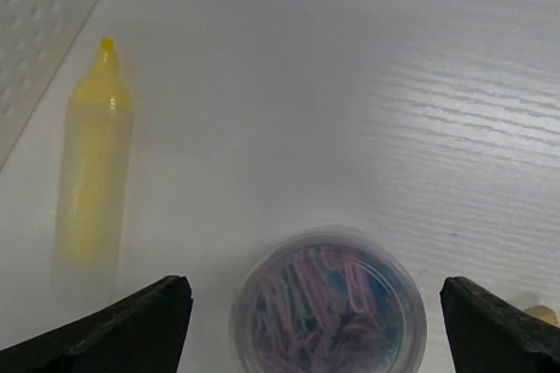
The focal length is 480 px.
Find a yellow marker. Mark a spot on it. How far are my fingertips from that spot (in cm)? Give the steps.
Where the fingertips would meet: pixel (314, 285), depth: about 14.9 cm
Yellow marker: pixel (98, 134), depth: about 18.0 cm
Ahead = object depth - fingertip depth = 18.0 - 14.9 = 3.1 cm
Right of the fingertips: about -8.3 cm
Down from the fingertips: about -5.4 cm
Distance = sqrt(ahead^2 + right^2 + down^2) = sqrt(3.1^2 + (-8.3)^2 + (-5.4)^2) = 10.4 cm
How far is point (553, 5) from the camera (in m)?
0.19
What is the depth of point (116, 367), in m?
0.10
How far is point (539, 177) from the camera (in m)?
0.19
